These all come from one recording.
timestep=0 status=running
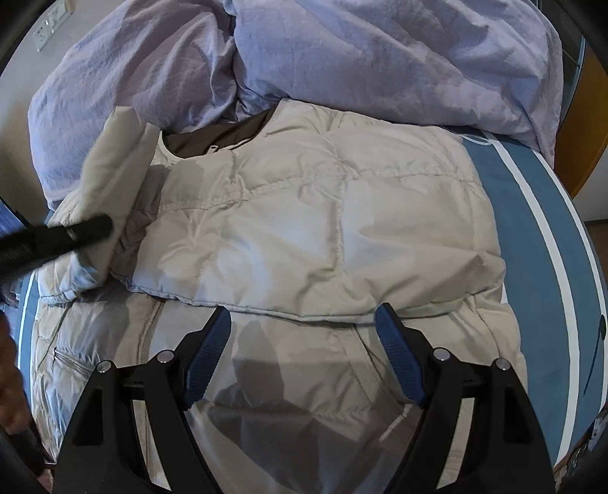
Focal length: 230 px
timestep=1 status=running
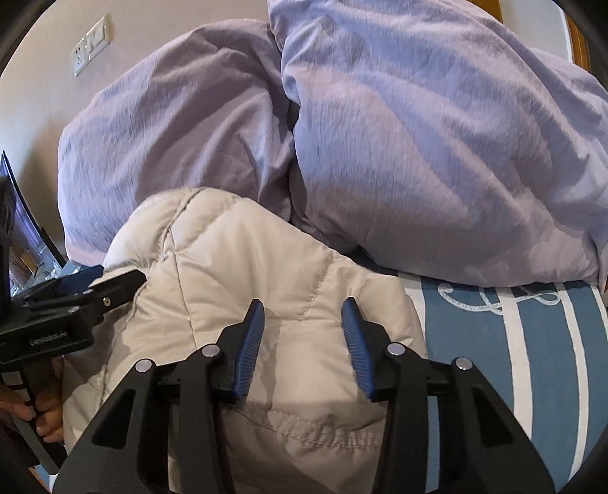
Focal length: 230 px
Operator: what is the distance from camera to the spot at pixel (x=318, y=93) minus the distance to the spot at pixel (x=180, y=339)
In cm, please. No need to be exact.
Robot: 7cm.
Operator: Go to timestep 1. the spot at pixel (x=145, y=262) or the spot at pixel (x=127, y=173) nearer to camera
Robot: The spot at pixel (x=145, y=262).
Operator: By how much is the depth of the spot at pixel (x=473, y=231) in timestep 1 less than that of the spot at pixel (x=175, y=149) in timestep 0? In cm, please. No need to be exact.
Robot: 12cm.
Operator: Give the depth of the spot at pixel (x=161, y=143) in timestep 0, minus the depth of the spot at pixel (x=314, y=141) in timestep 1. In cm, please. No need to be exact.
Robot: 8cm.
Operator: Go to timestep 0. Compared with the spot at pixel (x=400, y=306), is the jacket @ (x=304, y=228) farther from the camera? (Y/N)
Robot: Y.
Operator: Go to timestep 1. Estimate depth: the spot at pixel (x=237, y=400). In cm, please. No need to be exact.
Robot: 6cm.
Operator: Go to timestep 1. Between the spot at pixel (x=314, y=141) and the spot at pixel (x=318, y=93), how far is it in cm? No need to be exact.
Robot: 5cm.
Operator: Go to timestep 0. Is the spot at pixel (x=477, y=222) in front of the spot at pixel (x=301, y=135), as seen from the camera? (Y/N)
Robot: Y.
